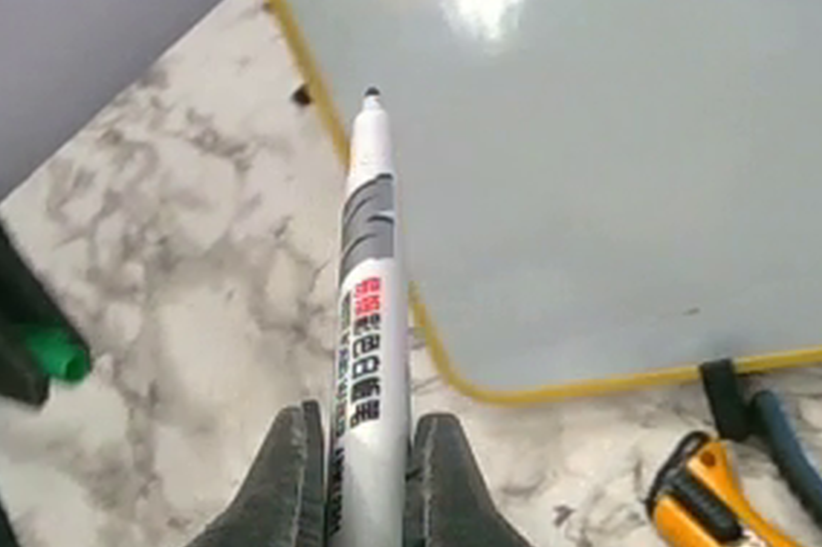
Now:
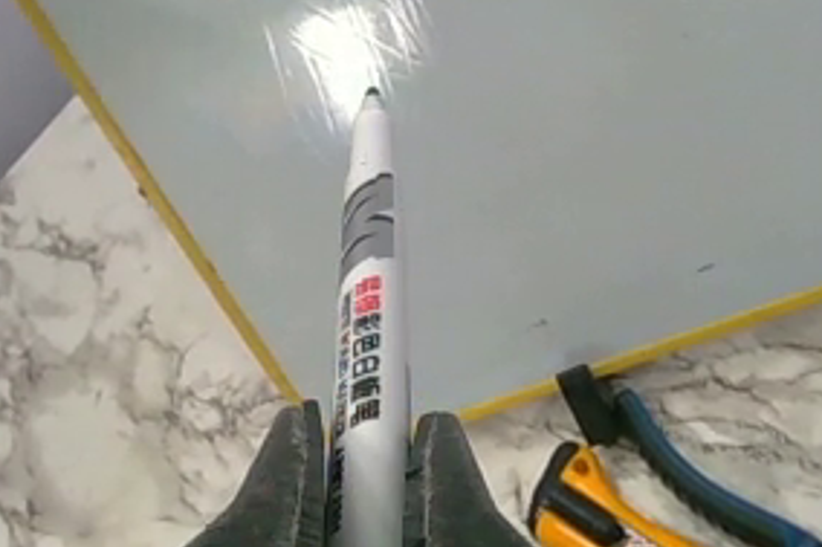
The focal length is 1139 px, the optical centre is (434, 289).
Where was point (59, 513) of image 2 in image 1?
[180, 404]
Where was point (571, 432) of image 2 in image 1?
[702, 421]
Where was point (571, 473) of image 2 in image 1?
[697, 463]
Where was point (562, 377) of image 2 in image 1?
[705, 367]
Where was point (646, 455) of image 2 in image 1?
[776, 459]
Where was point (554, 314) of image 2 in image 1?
[707, 304]
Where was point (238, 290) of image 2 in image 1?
hidden
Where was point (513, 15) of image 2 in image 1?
[726, 5]
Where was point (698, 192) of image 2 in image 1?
out of view
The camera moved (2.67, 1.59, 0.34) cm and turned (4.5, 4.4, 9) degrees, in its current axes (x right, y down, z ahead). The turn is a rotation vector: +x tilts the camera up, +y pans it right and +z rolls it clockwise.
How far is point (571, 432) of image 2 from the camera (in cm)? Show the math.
Match in image 1: (702, 421)
Lens distortion: small
With the camera's turn undone = (702, 421) rotated by (-4.5, -4.4, -9) degrees = (638, 473)
Parallax in x = 638 − 571 = 67 px
Pixels from centre = 638 − 434 = 204 px
Depth = (focal length × move right − pixels from centre × move ahead) / parallax = (1139 × 2.67 − 204 × 0.34) / 67 = (3041.13 − 69.36) / 67 = 2971.77 / 67 = 44.4 cm
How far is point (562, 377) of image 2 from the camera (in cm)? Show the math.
Match in image 1: (705, 367)
Lens distortion: small
With the camera's turn undone = (705, 367) rotated by (-4.5, -4.4, -9) degrees = (632, 419)
Parallax in x = 632 − 562 = 70 px
Pixels from centre = 632 − 434 = 198 px
Depth = (focal length × move right − pixels from centre × move ahead) / parallax = (1139 × 2.67 − 198 × 0.34) / 70 = (3041.13 − 67.32) / 70 = 2973.81 / 70 = 42.5 cm
